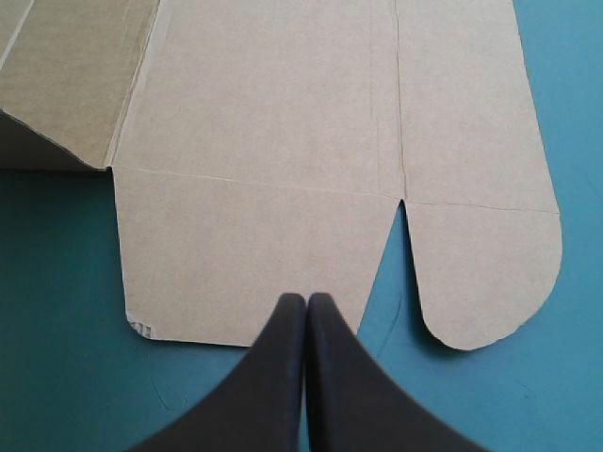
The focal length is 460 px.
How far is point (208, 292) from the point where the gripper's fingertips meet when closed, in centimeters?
14.9

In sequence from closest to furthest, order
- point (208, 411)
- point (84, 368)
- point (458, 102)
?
1. point (208, 411)
2. point (84, 368)
3. point (458, 102)

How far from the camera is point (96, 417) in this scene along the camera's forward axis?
0.23 meters

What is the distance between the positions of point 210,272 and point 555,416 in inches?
7.83

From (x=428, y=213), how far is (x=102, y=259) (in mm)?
197

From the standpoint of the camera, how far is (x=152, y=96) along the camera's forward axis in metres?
0.32

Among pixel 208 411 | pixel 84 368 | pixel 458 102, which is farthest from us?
pixel 458 102

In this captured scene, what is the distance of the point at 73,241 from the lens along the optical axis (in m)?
0.27

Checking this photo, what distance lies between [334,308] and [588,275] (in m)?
0.24

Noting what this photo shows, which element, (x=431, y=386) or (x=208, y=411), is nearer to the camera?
(x=208, y=411)

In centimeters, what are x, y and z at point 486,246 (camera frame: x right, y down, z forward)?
(11.4, 2.6, 28.6)

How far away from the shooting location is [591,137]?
33.1 cm

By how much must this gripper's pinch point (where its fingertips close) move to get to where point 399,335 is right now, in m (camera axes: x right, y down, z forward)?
(0.053, 0.041, 0.136)

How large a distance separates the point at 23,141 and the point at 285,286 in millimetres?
154

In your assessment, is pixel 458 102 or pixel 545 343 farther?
pixel 458 102

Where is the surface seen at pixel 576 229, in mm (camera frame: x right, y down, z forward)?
(174, 16, 296)

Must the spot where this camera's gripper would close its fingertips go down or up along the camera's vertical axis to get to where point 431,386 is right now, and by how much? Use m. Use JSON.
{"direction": "down", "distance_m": 0.064}

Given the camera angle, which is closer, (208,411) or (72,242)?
(208,411)

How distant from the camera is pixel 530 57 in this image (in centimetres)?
36.2

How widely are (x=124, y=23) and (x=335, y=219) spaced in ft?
0.73

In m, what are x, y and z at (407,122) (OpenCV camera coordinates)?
(0.075, -0.057, 0.326)

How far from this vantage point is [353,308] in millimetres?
262

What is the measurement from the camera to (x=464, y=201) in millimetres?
299

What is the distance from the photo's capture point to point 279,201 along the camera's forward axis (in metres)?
0.29

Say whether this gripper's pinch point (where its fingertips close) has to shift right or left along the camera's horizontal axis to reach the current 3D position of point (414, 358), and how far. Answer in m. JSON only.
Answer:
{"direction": "right", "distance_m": 0.060}

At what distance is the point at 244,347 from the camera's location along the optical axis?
0.822 feet

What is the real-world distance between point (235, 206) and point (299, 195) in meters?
0.04
